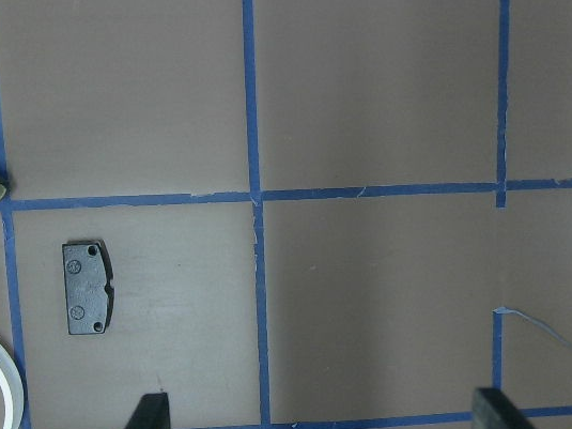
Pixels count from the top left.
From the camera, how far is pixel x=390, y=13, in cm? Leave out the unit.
47.4

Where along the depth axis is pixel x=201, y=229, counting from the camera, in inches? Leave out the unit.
19.0

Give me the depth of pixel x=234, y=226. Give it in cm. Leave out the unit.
48.4

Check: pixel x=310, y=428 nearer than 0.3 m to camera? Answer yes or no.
no

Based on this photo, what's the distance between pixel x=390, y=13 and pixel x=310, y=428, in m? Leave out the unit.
0.419

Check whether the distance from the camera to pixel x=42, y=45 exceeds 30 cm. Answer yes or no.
yes

